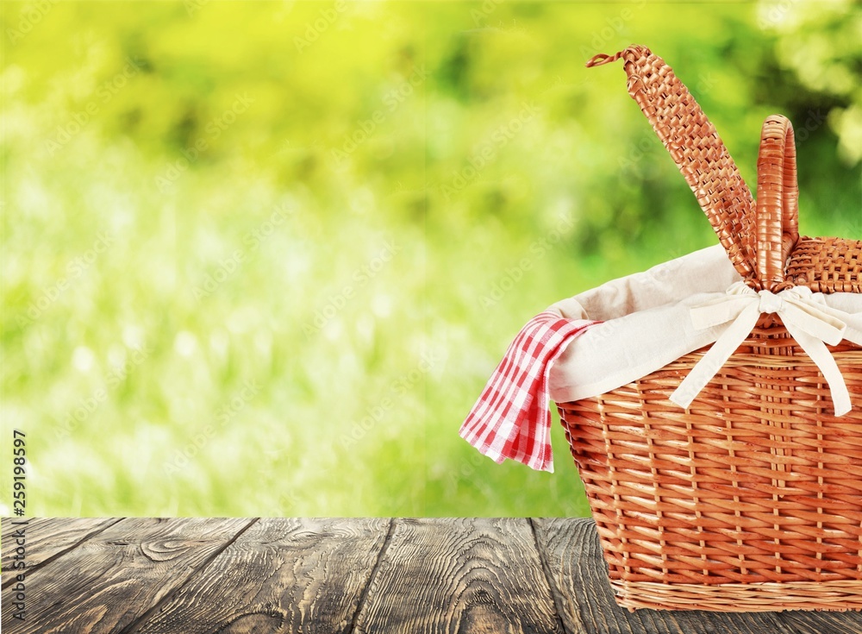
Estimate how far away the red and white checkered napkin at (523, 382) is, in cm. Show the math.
Endpoints: (547, 312), (502, 462)
Actual size: about 11.8 cm
Size in pixels = sqrt((547 - 502)^2 + (462 - 312)^2) = 157 px
Focal length: about 2410 px
Distance = focal length * actual size / size in pixels = 2410 * 11.8 / 157 = 181.1 cm
